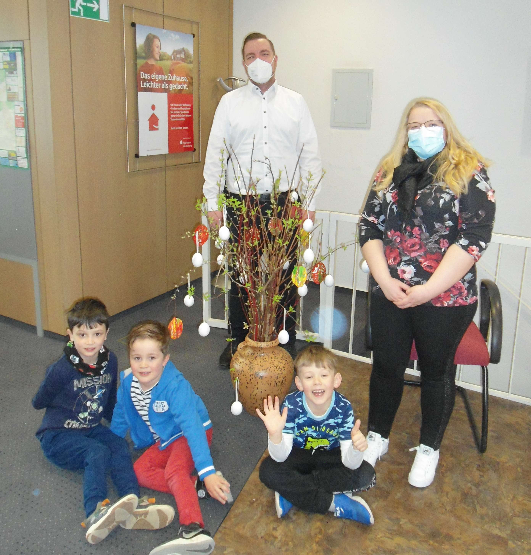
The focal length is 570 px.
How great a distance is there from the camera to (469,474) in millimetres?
2121

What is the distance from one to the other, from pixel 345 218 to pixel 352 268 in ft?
4.23

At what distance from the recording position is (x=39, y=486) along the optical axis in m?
2.04

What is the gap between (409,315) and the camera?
77.6 inches

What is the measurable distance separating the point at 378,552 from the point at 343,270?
265cm

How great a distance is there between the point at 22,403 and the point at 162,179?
170 cm

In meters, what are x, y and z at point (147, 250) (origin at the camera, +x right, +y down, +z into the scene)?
(-0.76, -0.18, 3.66)

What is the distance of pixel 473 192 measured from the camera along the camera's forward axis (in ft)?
5.90

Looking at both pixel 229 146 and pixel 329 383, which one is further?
pixel 229 146

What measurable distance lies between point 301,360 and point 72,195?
1.80m

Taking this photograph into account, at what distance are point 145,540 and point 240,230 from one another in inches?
47.9

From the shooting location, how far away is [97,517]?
1753 millimetres

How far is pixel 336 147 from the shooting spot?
13.2 feet

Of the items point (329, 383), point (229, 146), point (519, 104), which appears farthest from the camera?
point (519, 104)

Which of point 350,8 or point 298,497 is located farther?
point 350,8

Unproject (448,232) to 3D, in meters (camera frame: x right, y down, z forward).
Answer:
(0.60, -0.15, 1.87)

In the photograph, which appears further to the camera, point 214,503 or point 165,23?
point 165,23

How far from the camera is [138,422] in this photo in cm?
218

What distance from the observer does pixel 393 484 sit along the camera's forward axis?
2062 millimetres

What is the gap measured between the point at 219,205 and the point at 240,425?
0.95 meters

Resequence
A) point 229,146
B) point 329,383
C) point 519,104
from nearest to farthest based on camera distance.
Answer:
1. point 329,383
2. point 229,146
3. point 519,104

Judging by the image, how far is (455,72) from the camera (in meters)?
3.52

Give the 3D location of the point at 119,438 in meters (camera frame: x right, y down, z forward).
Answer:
(-0.56, 0.62, 2.17)
